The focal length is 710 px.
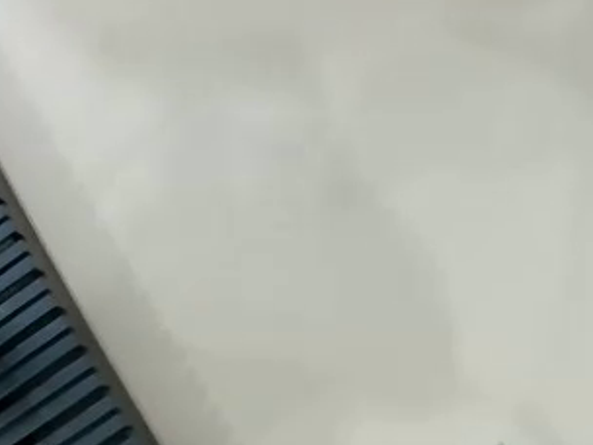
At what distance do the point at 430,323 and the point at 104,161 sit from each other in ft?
0.450

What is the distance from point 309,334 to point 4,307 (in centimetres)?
10.9

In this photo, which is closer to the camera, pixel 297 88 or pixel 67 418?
pixel 67 418

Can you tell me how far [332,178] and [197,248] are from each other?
56 millimetres

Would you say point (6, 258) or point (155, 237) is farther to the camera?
point (155, 237)

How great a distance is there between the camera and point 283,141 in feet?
0.866

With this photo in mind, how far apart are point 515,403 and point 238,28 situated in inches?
7.00

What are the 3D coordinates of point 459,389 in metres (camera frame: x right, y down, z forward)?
(0.058, 0.059, 0.242)

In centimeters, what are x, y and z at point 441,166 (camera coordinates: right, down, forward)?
(5.4, -2.1, 25.9)

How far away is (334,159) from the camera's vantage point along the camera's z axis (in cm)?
26.1

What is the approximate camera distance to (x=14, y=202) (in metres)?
0.260

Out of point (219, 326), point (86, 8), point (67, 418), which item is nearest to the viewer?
point (67, 418)

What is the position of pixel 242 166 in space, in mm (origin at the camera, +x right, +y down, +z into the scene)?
(-20, -21, 262)

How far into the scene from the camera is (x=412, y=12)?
27.3 cm

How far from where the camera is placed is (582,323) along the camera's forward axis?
0.802 ft

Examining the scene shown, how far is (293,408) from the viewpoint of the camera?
0.243 meters

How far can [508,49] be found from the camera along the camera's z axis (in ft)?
0.878

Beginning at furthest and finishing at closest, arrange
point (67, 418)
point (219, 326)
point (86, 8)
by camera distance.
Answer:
point (86, 8) > point (219, 326) > point (67, 418)

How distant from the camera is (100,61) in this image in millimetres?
275

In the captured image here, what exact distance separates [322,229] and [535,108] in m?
0.096

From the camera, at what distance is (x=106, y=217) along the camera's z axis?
261 millimetres

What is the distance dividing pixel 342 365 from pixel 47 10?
0.191m

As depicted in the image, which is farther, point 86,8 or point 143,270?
point 86,8
